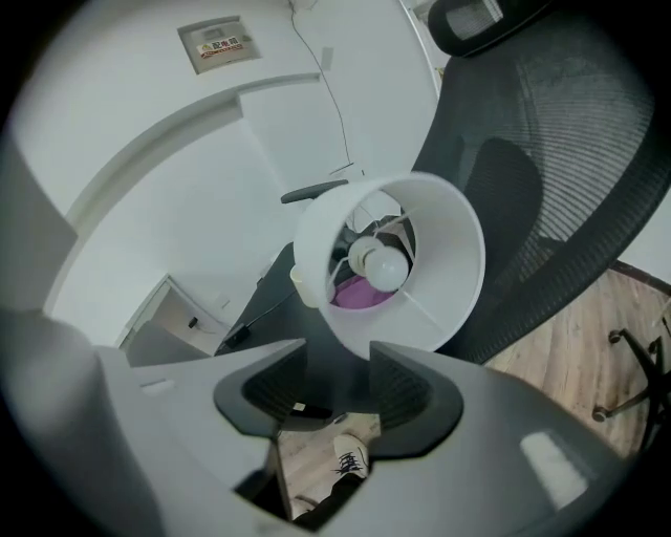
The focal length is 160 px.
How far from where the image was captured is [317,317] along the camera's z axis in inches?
12.06

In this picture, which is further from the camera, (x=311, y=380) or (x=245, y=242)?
(x=245, y=242)

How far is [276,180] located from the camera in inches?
37.76

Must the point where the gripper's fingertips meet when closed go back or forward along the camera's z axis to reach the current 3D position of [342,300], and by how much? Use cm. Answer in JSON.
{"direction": "forward", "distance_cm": 21.7}

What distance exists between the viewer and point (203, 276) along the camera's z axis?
2.712ft

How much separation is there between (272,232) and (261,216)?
0.425 feet

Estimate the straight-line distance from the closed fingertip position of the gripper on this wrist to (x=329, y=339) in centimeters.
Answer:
17.1

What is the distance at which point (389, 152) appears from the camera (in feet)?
3.147

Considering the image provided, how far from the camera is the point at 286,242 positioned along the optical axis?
1.126 m

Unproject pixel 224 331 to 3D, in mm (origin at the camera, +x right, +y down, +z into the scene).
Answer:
(-812, 482, 933)

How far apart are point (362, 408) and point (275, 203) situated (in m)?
1.133

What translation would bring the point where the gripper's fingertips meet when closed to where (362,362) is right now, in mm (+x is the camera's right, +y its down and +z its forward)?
(42, 92, 104)

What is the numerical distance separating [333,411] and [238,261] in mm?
1045

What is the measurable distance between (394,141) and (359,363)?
123.4 cm

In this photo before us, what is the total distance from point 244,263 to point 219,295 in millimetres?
281

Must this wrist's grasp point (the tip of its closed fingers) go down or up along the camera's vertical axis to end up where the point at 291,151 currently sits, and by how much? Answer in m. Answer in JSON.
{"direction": "up", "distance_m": 0.830}

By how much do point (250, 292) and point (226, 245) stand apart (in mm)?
363

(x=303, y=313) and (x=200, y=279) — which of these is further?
(x=200, y=279)

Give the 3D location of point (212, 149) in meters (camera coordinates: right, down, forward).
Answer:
(-0.752, -0.684, 0.661)

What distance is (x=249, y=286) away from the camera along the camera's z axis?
1.030m

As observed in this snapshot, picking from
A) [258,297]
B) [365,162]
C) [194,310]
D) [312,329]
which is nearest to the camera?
[312,329]

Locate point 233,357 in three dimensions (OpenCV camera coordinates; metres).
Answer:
(-0.055, 0.048, 0.066)

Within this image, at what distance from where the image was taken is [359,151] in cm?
107.1

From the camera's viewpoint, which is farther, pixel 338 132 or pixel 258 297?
pixel 338 132

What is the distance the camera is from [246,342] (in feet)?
1.001

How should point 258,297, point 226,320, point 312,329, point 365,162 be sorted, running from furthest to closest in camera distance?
point 365,162 > point 226,320 > point 258,297 > point 312,329

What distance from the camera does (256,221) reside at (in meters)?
0.958
